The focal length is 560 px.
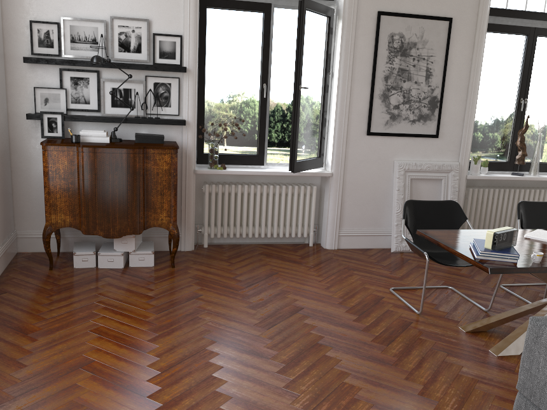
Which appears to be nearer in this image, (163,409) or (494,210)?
(163,409)

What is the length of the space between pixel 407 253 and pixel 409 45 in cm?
235

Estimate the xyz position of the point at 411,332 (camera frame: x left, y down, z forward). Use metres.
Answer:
(-1.08, 0.99, 4.34)

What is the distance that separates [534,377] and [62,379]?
272 centimetres

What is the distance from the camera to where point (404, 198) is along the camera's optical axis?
6598 millimetres

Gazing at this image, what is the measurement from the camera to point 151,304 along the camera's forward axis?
463 centimetres

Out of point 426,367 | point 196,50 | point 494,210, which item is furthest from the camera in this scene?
point 494,210

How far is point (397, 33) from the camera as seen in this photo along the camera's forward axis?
20.5 feet

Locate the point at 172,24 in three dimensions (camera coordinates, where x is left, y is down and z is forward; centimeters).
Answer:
(102, -181, 574)

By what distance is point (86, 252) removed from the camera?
5448 mm

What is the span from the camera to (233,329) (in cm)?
423

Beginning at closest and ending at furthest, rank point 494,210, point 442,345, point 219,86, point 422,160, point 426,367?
1. point 426,367
2. point 442,345
3. point 219,86
4. point 422,160
5. point 494,210

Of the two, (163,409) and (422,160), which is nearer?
(163,409)

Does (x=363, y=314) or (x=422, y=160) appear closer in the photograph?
(x=363, y=314)

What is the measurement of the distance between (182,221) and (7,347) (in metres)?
2.63

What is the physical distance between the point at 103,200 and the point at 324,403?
2.99 m

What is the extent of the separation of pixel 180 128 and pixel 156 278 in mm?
1655

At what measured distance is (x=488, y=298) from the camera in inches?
205

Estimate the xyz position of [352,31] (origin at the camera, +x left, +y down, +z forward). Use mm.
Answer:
(-848, -1856, 6126)

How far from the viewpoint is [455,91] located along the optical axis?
258 inches

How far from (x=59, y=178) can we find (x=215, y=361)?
251cm

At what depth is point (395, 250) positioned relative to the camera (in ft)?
21.6

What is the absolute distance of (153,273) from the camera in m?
5.40
